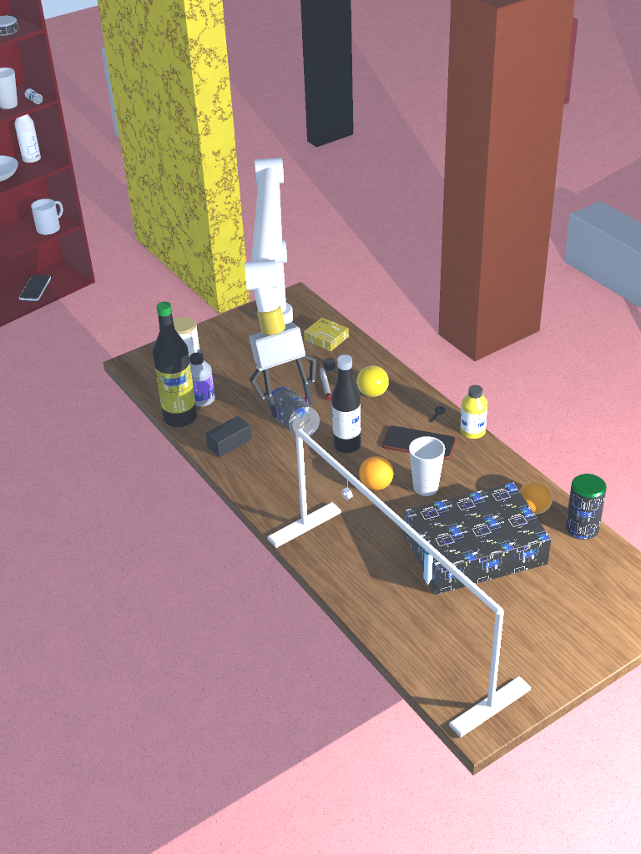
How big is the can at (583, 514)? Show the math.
Real span ≈ 13.2 cm
Edges: (580, 538), (590, 474)
Apparent span = √((590 - 580)² + (538 - 474)²) = 65 px
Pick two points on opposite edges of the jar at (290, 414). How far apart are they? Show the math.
Real span ≈ 6.4 cm
Edges: (282, 423), (304, 400)
Apparent span = √((304 - 282)² + (423 - 400)²) = 32 px
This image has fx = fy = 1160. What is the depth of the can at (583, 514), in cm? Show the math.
Distance = focal length · real span / apparent span = 1160 · 13.2 / 65 = 235.6 cm
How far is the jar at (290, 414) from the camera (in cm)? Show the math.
Distance = focal length · real span / apparent span = 1160 · 6.4 / 32 = 232.0 cm
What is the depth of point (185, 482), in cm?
345.4
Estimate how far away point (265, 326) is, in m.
2.286
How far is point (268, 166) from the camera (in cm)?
248.4
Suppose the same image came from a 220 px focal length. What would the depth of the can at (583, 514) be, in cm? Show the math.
Distance = focal length · real span / apparent span = 220 · 13.2 / 65 = 44.7 cm
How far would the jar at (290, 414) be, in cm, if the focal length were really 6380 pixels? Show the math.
Distance = focal length · real span / apparent span = 6380 · 6.4 / 32 = 1276.0 cm
